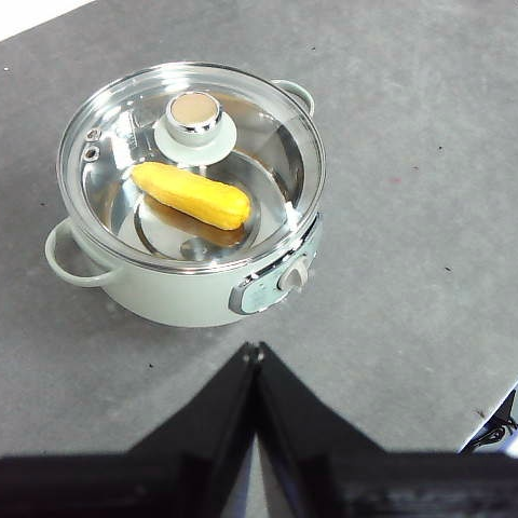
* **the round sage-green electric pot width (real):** 23.1 centimeters
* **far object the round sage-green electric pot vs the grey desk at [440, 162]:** the grey desk
